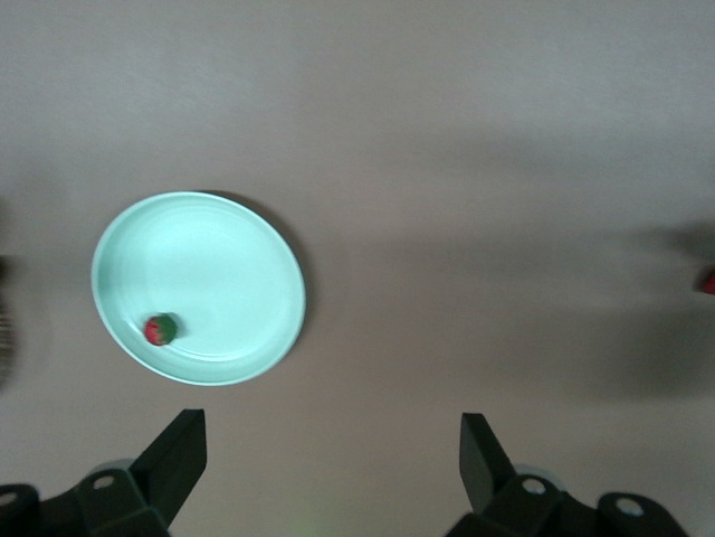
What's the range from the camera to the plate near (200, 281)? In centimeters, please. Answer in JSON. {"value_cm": 43.0}
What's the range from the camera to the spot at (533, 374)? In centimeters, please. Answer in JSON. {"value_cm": 47.9}
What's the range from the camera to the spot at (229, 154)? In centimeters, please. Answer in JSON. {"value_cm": 39.4}
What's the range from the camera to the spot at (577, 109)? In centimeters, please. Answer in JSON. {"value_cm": 38.8}
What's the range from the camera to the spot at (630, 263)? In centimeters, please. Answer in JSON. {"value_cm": 44.0}
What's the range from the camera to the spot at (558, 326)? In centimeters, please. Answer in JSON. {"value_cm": 46.1}
